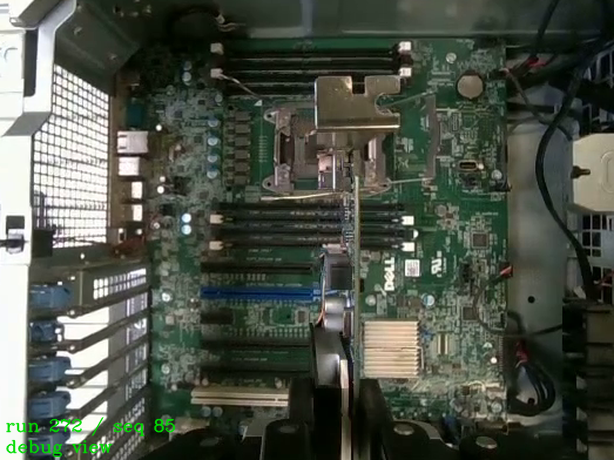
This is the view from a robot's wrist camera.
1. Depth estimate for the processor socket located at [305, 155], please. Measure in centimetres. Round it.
37
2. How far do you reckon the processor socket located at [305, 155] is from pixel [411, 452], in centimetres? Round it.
30
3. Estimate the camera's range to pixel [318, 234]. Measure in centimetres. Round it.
37
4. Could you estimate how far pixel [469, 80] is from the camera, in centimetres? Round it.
36
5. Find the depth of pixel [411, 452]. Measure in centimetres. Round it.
9
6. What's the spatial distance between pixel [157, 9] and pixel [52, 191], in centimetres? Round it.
16
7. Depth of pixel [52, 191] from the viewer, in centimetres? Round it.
25
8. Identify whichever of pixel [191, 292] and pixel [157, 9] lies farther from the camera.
pixel [191, 292]
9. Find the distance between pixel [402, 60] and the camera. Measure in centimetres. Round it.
36
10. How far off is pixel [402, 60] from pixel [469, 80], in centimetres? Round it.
6
